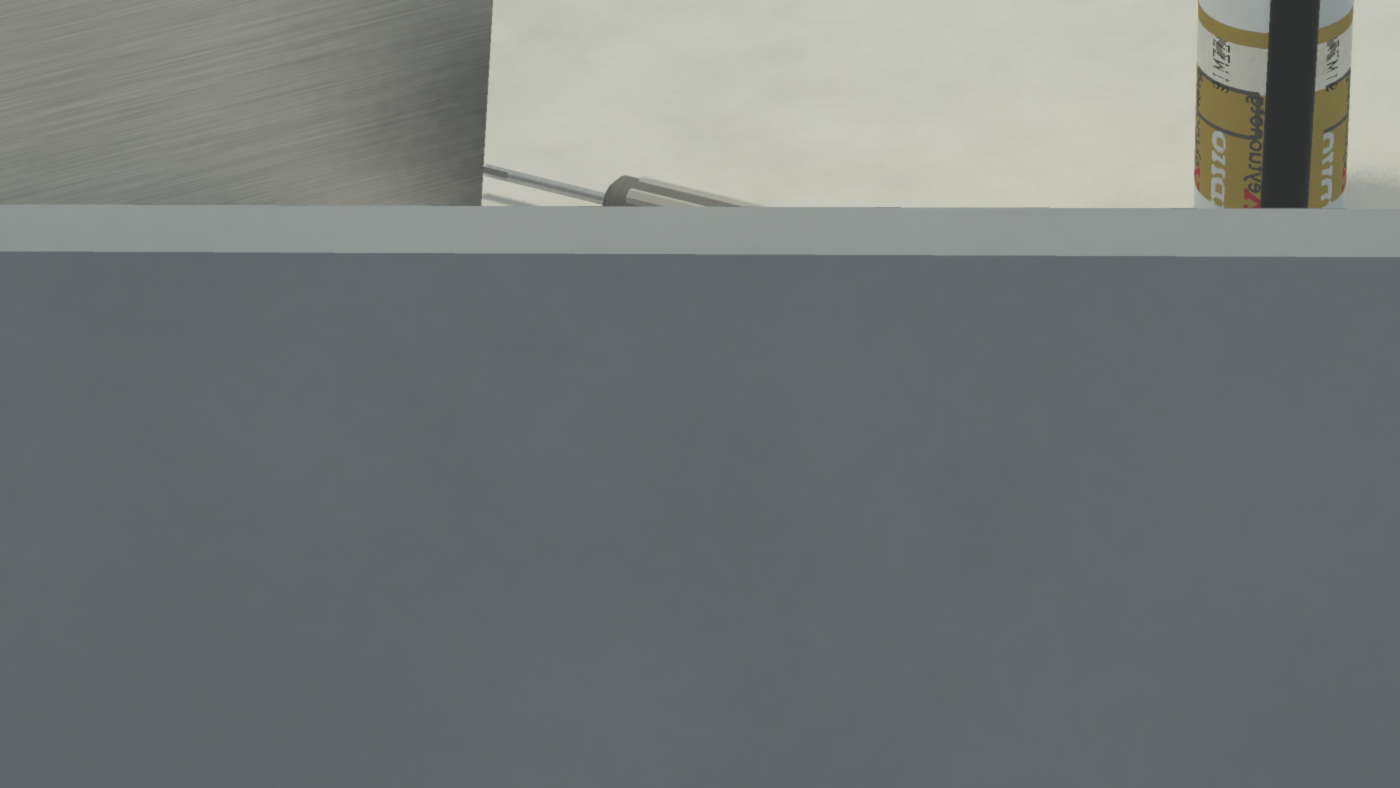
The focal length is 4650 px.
(1) I'd like the distance from the camera to the spot at (75, 181). [feet] Round it.
Solution: 4 feet.
(2) In terms of depth, which comes first from the camera: the spot at (653, 276) or the spot at (500, 124)?
Solution: The spot at (653, 276).
(3) How far is the spot at (743, 201) from where the picture was taken, in feet? Round it.
Solution: 5 feet.
(4) Let me know the depth of the spot at (130, 165). [feet] Round it.
Solution: 4 feet.
(5) How far does the spot at (218, 41) lie from the point of view of this shot, in feet? Round it.
Solution: 4 feet.
(6) Compute the depth of the spot at (491, 118) in camera coordinates. [feet] Round it.
Solution: 5 feet.
(7) Using depth, how far is the spot at (491, 118) from the spot at (130, 165), in feet? Round it.
Solution: 1 foot.
